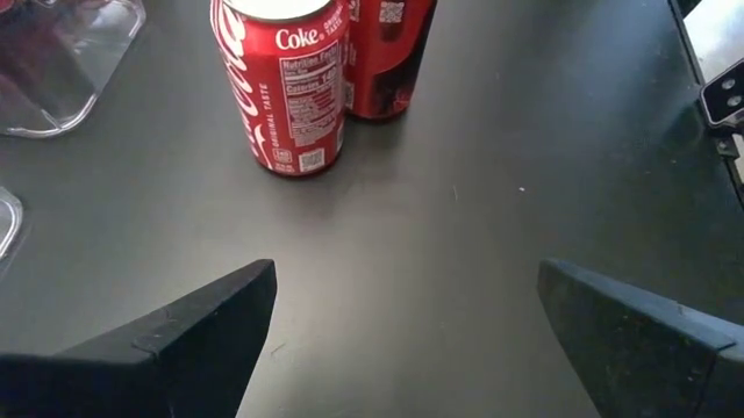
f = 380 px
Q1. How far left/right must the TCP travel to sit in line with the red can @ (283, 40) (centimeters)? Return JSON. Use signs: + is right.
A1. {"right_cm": -5.0}

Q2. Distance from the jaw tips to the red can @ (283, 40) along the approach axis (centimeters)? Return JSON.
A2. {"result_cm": 8.1}

